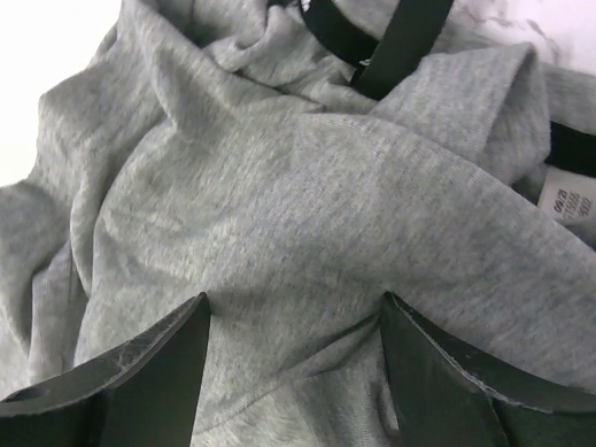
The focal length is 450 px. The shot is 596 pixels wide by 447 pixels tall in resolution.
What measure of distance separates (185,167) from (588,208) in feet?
0.445

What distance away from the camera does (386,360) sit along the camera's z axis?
141 mm

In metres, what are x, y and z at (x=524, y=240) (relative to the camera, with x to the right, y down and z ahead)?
(0.062, 0.005, 0.123)

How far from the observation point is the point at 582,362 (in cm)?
11.9

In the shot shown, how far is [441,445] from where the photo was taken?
8.9cm

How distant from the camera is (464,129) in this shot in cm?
13.0

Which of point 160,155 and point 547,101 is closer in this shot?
point 547,101

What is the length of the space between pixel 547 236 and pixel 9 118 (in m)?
0.275

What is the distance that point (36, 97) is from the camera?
24.6cm

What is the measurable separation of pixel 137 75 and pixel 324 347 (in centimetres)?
13.3

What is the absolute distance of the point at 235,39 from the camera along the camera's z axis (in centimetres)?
16.8

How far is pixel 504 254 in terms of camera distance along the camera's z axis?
0.125 meters

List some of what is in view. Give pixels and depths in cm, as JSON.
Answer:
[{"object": "white neck label", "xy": [566, 203], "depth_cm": 13.3}, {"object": "cloth", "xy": [314, 186], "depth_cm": 14.2}]

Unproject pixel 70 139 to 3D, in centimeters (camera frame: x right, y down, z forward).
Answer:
(-9.5, -3.5, 18.9)

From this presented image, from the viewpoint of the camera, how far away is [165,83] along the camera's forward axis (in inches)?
6.64

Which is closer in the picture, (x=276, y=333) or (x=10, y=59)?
(x=276, y=333)

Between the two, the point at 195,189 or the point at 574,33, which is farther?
the point at 195,189
